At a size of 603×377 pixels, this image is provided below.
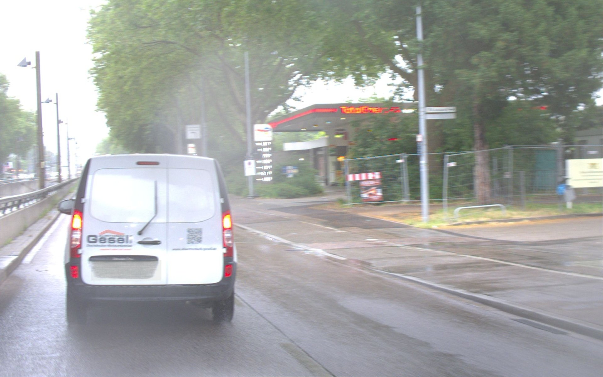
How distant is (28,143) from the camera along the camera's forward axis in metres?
10.1

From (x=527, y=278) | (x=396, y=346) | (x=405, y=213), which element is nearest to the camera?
(x=396, y=346)

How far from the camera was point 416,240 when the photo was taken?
86.5 feet

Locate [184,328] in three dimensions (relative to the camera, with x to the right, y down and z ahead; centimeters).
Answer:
(-112, 139, 1043)

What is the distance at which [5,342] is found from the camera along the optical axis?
398 inches

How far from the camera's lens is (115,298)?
10.3m

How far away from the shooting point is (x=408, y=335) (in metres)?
10.8

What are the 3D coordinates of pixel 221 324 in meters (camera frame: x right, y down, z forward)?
(-0.81, 1.45, 11.23)

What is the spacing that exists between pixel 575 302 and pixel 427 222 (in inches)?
735

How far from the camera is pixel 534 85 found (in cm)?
3006

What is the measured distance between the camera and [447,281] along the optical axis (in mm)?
16352

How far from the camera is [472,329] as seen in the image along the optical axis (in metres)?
11.3

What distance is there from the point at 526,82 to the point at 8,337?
72.2ft

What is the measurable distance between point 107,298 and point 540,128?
4020 centimetres

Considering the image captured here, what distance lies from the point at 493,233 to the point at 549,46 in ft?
17.8

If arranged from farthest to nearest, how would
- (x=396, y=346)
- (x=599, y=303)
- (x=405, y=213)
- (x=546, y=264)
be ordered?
(x=405, y=213) → (x=546, y=264) → (x=599, y=303) → (x=396, y=346)

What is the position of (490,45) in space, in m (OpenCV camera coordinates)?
(5.83, -4.23, 32.87)

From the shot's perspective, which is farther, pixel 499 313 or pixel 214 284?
pixel 499 313

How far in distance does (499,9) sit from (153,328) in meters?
21.4

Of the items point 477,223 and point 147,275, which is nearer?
point 147,275

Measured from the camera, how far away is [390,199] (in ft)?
139

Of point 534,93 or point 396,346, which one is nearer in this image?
point 396,346

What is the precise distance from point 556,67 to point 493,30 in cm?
201
